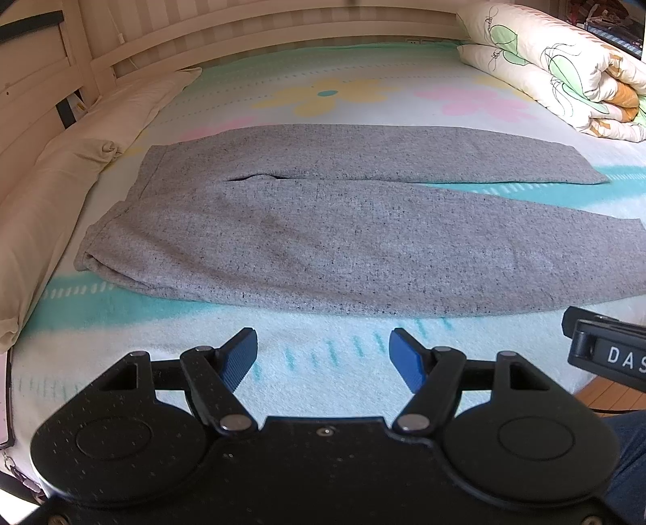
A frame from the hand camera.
Question: Farther one, the surface at [158, 200] or the surface at [163, 282]? Answer in a sentence.
Answer: The surface at [158, 200] is further away.

Question: Between the surface at [169, 124] and the surface at [320, 226], what's the distance (centimeters)? Answer in a sentence.
Answer: It comes to 59.2 cm.

Question: Could you check if the surface at [169, 124] is closer to the camera than 40 cm? Yes or no?
Answer: no

Question: how much deeper in the frame is the surface at [84, 148] than the surface at [477, 373]
Measure in centimeters. Answer in a sentence.
Answer: The gap is 38.5 cm.

